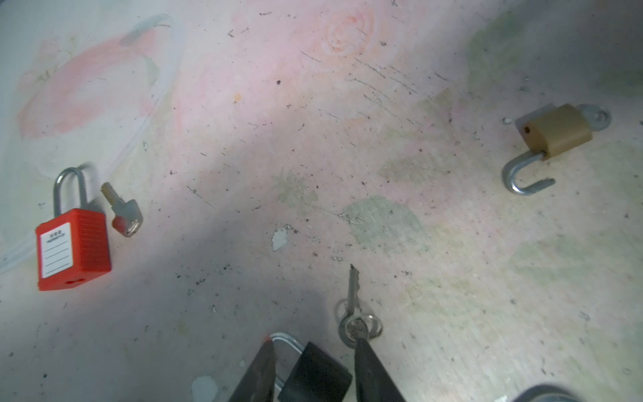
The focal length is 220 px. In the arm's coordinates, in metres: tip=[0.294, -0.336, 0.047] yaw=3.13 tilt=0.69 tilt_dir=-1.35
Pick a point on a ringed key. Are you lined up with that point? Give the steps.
Ringed key: pixel (354, 322)
Spot straight below the gripper: (322, 327)
Error right in the image: about 0.019 m
Error up in the image: about 0.003 m
Image right, in the arm's axes = (cos(yaw), sin(yaw)) = (cos(3.13), sin(3.13)) = (-1.000, 0.012)
Image up, in the arm's axes = (-sin(yaw), cos(yaw)) = (-0.012, -1.000)
Move = error right * image right + error up * image up = 0.019 * (-1.000, 0.012) + 0.003 * (-0.012, -1.000) = (-0.019, -0.003) m
Goal = tip + move = (0.294, -0.336) + (-0.019, -0.003) = (0.275, -0.339) m
Length of the move = sqrt((-0.019)^2 + (-0.003)^2) = 0.019 m
Lined up (within 0.02 m)? 0.019 < 0.02, so yes
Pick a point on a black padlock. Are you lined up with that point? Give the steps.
Black padlock: pixel (315, 377)
Spot straight below the gripper: (322, 327)
Error right in the image: about -0.002 m
Error up in the image: about -0.020 m
Image right, in the arm's axes = (cos(yaw), sin(yaw)) = (cos(3.13), sin(3.13)) = (-1.000, 0.012)
Image up, in the arm's axes = (-sin(yaw), cos(yaw)) = (-0.012, -1.000)
Move = error right * image right + error up * image up = -0.002 * (-1.000, 0.012) + (-0.020) * (-0.012, -1.000) = (0.002, 0.020) m
Goal = tip + move = (0.294, -0.336) + (0.002, 0.020) = (0.296, -0.316) m
Length of the move = sqrt(0.002^2 + 0.020^2) = 0.02010 m
Lined up (within 0.02 m)? 0.02010 >= 0.02, so no
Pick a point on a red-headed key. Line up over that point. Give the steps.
Red-headed key: pixel (123, 213)
Spot straight below the gripper: (322, 327)
Error right in the image: about -0.154 m
Error up in the image: about 0.071 m
Image right, in the arm's axes = (cos(yaw), sin(yaw)) = (cos(3.13), sin(3.13)) = (-1.000, 0.012)
Image up, in the arm's axes = (-sin(yaw), cos(yaw)) = (-0.012, -1.000)
Move = error right * image right + error up * image up = -0.154 * (-1.000, 0.012) + 0.071 * (-0.012, -1.000) = (0.153, -0.073) m
Goal = tip + move = (0.294, -0.336) + (0.153, -0.073) = (0.447, -0.409) m
Length of the move = sqrt(0.153^2 + (-0.073)^2) = 0.170 m
Lined up before the move (within 0.02 m)? 0.170 >= 0.02, so no
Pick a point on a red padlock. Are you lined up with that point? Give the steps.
Red padlock: pixel (72, 248)
Spot straight below the gripper: (322, 327)
Error right in the image: about -0.171 m
Error up in the image: about 0.046 m
Image right, in the arm's axes = (cos(yaw), sin(yaw)) = (cos(3.13), sin(3.13)) = (-1.000, 0.012)
Image up, in the arm's axes = (-sin(yaw), cos(yaw)) = (-0.012, -1.000)
Move = error right * image right + error up * image up = -0.171 * (-1.000, 0.012) + 0.046 * (-0.012, -1.000) = (0.170, -0.048) m
Goal = tip + move = (0.294, -0.336) + (0.170, -0.048) = (0.464, -0.384) m
Length of the move = sqrt(0.170^2 + (-0.048)^2) = 0.177 m
Lined up (within 0.02 m)? 0.177 >= 0.02, so no
